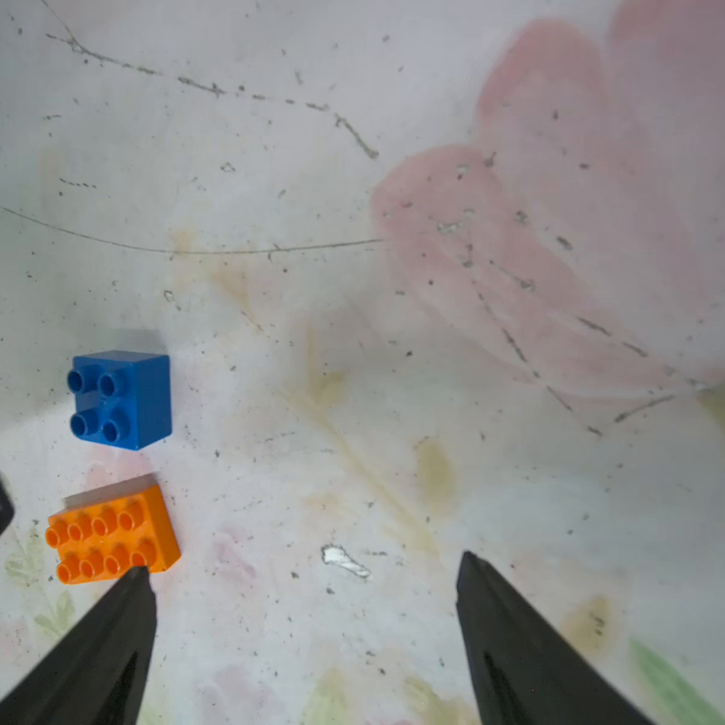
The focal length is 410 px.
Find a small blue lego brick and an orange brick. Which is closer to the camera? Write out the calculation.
Small blue lego brick: pixel (121, 383), depth ≈ 14.8 cm
Orange brick: pixel (109, 537), depth ≈ 17.7 cm
Compare the depths: 14.8 < 17.7
Closer: small blue lego brick
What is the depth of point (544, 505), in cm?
12.0
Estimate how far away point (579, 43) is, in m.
0.104
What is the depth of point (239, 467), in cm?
15.9
